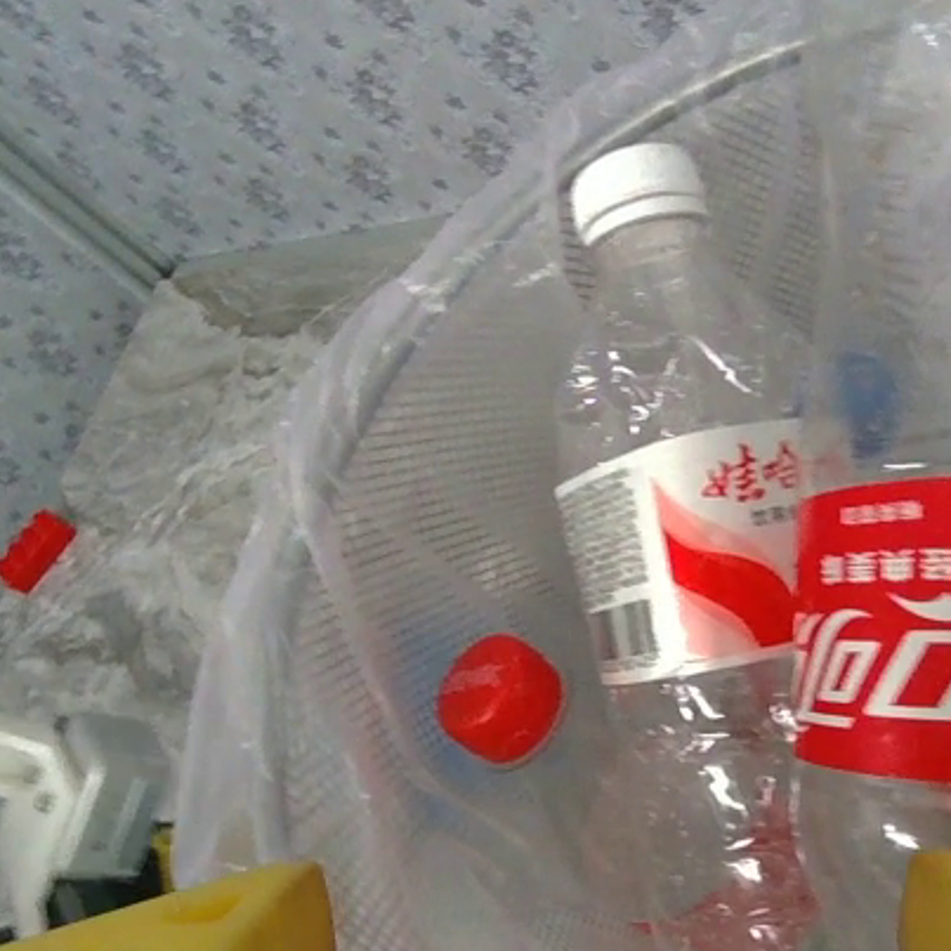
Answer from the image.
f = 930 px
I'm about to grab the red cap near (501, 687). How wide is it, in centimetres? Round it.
3 centimetres

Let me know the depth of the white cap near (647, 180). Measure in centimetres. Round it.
21 centimetres

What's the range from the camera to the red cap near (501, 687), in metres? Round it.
0.22 metres

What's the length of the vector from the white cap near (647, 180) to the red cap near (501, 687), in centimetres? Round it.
12 centimetres

